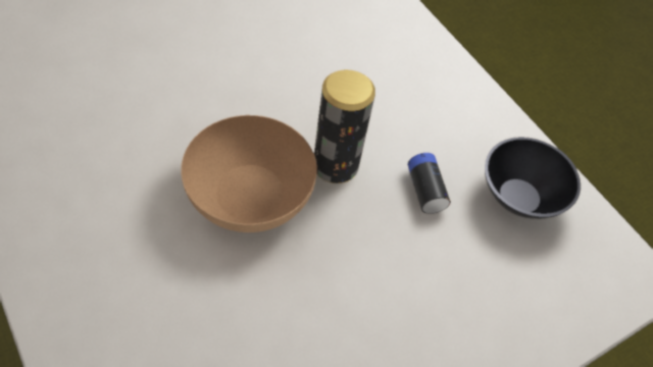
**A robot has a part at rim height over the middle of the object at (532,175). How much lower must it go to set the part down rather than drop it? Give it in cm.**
4.2cm

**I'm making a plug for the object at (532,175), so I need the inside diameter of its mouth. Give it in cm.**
9.9cm

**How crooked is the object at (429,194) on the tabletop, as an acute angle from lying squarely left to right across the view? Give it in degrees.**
79°

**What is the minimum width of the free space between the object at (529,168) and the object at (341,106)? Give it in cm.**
13.3cm

